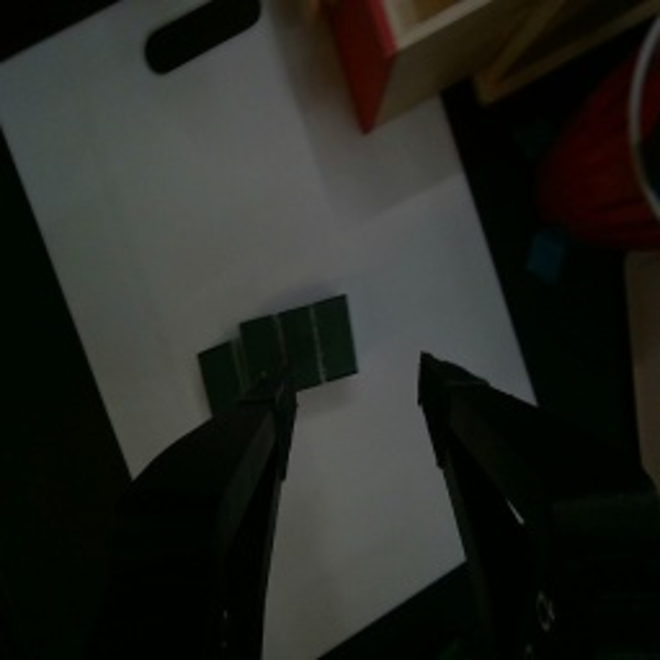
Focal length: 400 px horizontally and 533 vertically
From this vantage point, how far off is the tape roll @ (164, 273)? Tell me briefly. I can't see the tape roll here.
What distance separates pixel (519, 491) from the camera? Tell me briefly. 3.2 in from the camera.
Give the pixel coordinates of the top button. I'd need a view that shows the top button, and this one doesn't.
what depth is the white cutting board @ (155, 235) at
Tell me briefly. About 10.7 in.
